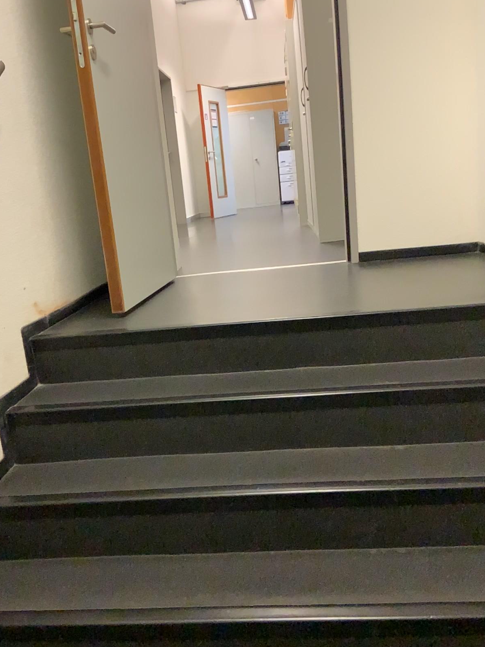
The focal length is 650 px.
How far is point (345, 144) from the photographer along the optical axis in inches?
121

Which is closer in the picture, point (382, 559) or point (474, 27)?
point (382, 559)

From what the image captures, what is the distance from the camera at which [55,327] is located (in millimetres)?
2289

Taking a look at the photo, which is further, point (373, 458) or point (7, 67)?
point (7, 67)

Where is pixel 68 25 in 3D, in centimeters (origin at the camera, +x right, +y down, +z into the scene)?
(-63, -107, 233)

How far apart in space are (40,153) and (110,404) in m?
1.05

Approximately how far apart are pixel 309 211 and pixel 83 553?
3.51 meters

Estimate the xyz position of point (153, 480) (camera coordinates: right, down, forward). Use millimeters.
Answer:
(-246, 434, 1785)

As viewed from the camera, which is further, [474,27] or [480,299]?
[474,27]

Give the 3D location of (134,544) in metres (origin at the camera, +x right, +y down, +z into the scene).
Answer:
(-0.29, 0.59, 1.73)

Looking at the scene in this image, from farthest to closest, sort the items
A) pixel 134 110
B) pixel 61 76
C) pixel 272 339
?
pixel 134 110
pixel 61 76
pixel 272 339

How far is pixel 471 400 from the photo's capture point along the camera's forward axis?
6.19ft

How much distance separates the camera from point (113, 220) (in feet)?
7.84

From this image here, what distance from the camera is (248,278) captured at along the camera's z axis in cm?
303

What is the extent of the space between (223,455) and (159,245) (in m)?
1.38

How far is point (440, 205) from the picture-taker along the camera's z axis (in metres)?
3.20

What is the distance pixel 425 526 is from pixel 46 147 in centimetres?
188

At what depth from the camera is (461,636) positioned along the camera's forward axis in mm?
1413

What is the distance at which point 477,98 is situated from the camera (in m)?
3.06

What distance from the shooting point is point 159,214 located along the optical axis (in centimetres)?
302

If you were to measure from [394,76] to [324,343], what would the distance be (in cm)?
161

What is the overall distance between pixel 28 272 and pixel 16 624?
3.81ft

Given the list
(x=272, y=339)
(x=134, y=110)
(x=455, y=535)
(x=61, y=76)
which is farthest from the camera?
(x=134, y=110)
